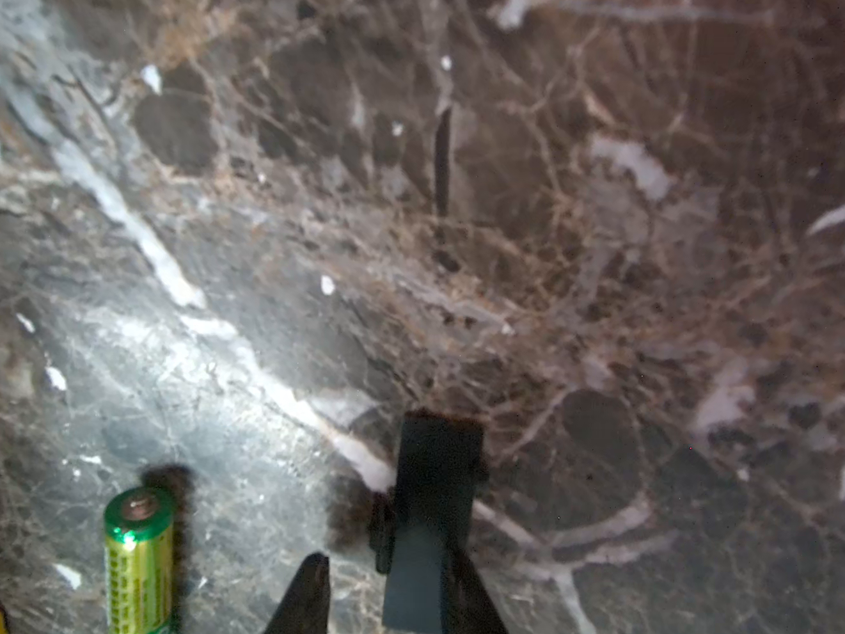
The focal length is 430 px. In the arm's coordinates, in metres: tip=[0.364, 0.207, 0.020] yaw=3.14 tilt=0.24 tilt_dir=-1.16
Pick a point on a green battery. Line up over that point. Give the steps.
Green battery: pixel (141, 588)
Spot straight below the gripper: (385, 557)
Offset right in the image ≈ -0.055 m
Offset up in the image ≈ -0.005 m
Image right, in the arm's axes = (cos(yaw), sin(yaw)) = (cos(3.14), sin(3.14)) = (-1.000, 0.002)
Image up, in the arm's axes = (-sin(yaw), cos(yaw)) = (-0.002, -1.000)
Move = offset right * image right + offset up * image up = -0.055 * (-1.000, 0.002) + (-0.005) * (-0.002, -1.000) = (0.055, 0.005) m
Goal = tip + move = (0.364, 0.207) + (0.055, 0.005) = (0.419, 0.212) m
Distance to move = sqrt(0.055^2 + 0.005^2) = 0.055 m
Lined up before moving (within 0.02 m)? 0.055 >= 0.02, so no
